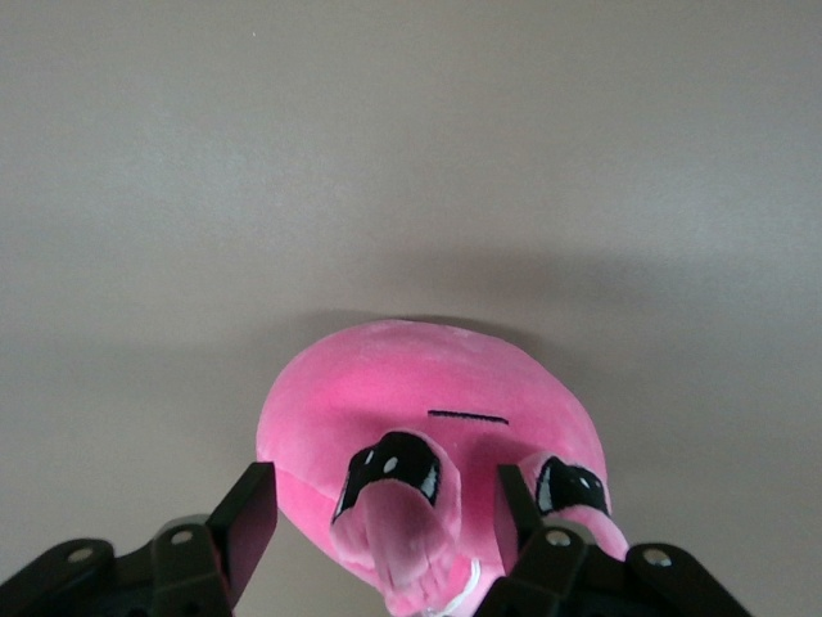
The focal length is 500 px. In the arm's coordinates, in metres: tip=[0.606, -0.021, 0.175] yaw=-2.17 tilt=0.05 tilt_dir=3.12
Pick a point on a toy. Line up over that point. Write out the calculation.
Toy: at (424, 386)
Spot straight below the gripper: (383, 502)
Error right in the picture ≈ 0.016 m
Error up in the picture ≈ 0.024 m
Picture right, in the arm's axes = (cos(yaw), sin(yaw)) = (cos(-2.17), sin(-2.17)) = (-0.564, -0.826)
Picture up, in the arm's axes = (-sin(yaw), cos(yaw)) = (0.826, -0.564)
Move = error right × picture right + error up × picture up = 0.016 × (-0.564, -0.826) + 0.024 × (0.826, -0.564) = (0.011, -0.027) m
Target = tip + move = (0.606, -0.021) + (0.011, -0.027) = (0.617, -0.048) m
Distance to move = √(0.011² + (-0.027)²) = 0.029 m
Lined up to begin with (within 0.02 m)? 0.029 ≥ 0.02, so no
